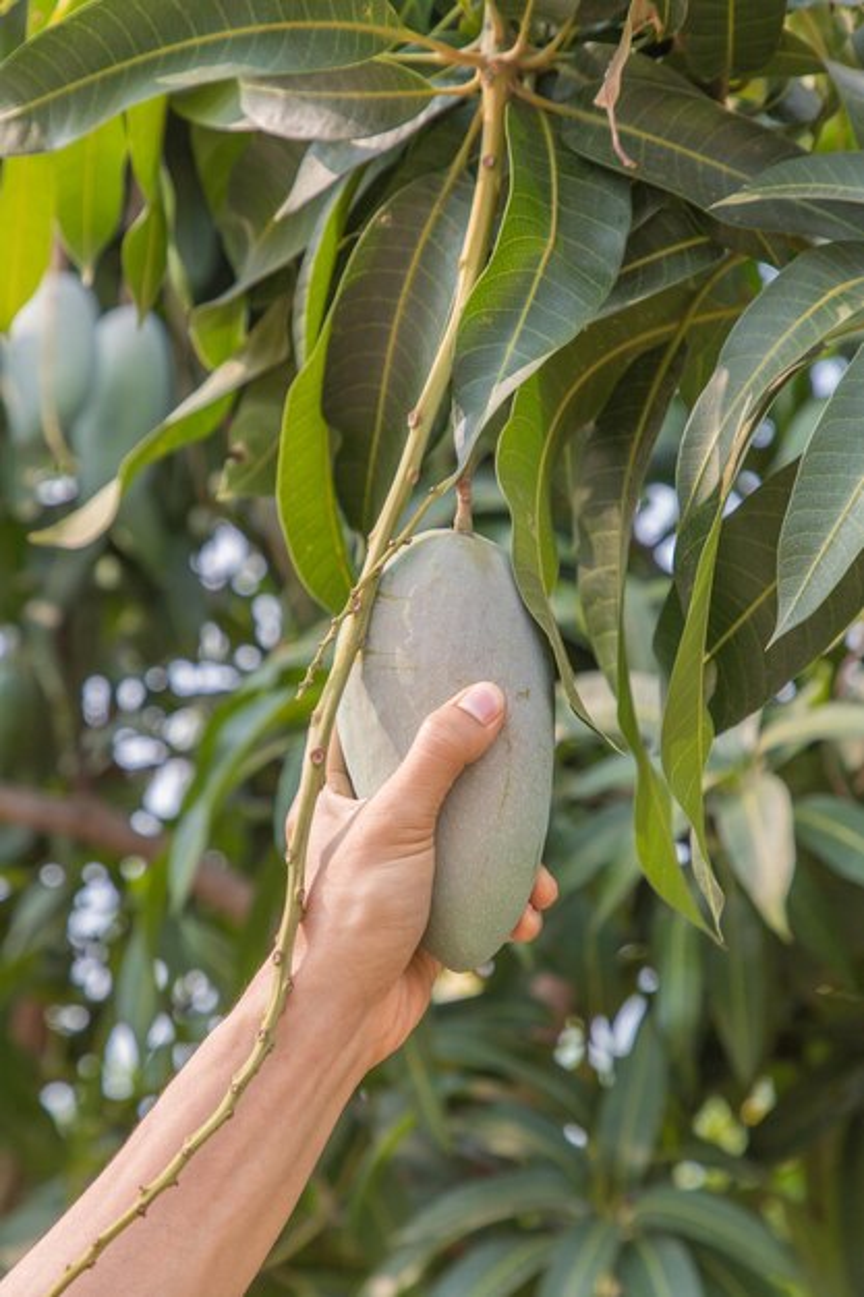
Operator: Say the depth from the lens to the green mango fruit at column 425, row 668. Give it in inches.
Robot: 44
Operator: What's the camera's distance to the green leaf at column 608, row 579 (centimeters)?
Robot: 123
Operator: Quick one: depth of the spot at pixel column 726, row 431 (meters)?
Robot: 1.15
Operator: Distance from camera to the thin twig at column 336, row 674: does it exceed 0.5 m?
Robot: Yes.
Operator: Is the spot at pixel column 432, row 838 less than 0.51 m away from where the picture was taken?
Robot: No.
